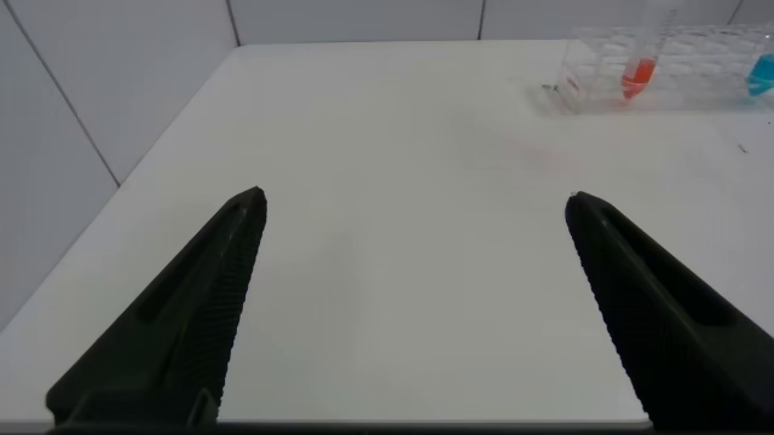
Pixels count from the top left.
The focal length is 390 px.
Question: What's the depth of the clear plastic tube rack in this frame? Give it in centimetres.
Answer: 46.6cm.

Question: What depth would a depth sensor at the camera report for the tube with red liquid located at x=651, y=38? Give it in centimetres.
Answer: 40.7cm.

